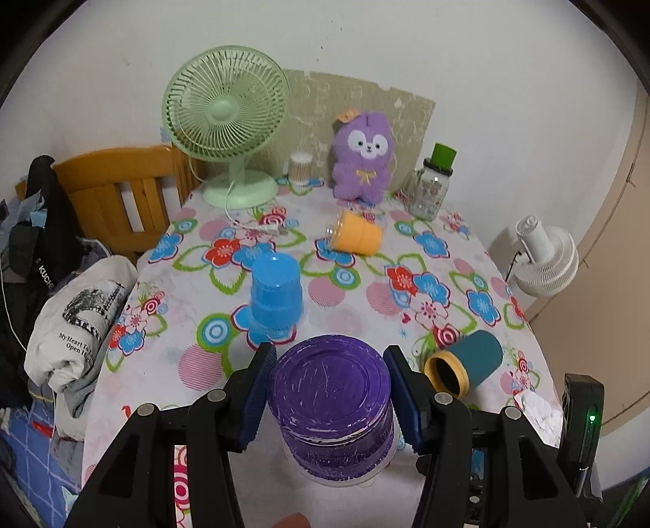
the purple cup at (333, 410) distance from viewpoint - 0.08 m
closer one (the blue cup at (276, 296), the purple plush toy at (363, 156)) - the blue cup
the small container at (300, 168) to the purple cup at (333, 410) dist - 0.57 m
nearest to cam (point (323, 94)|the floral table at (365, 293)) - the floral table at (365, 293)
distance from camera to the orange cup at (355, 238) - 0.39 m
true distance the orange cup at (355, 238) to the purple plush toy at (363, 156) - 0.23 m
